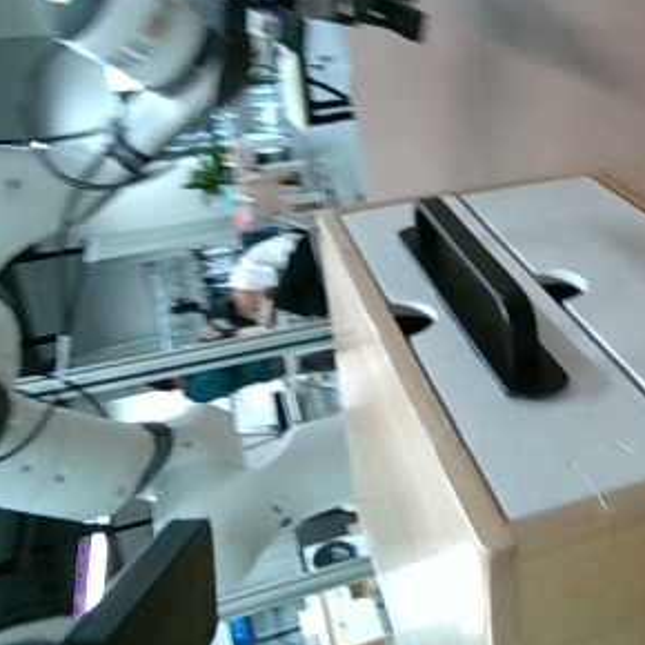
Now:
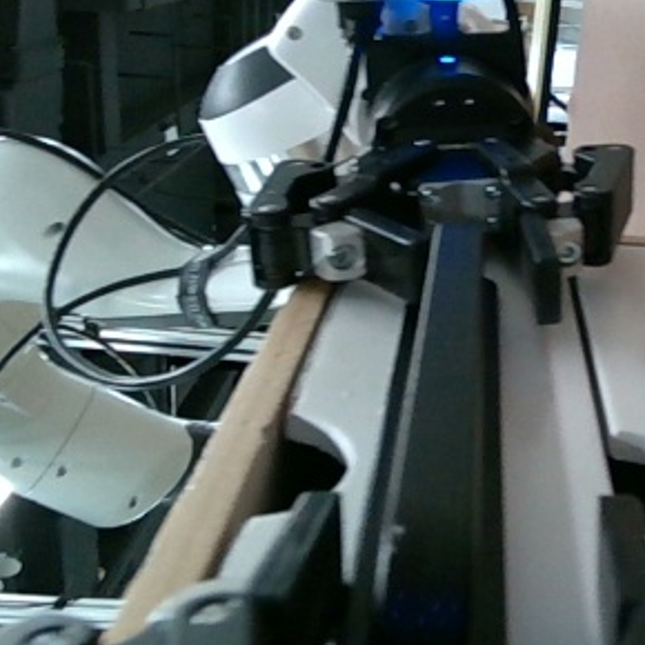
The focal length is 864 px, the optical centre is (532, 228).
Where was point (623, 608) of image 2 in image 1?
on the gripper
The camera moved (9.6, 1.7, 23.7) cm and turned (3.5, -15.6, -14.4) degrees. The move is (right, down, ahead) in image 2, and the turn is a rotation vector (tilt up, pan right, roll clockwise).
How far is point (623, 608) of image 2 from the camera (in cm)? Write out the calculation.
Match in image 1: it moves with the camera, so can't triangulate
Estimated depth ≈ 12.2 cm
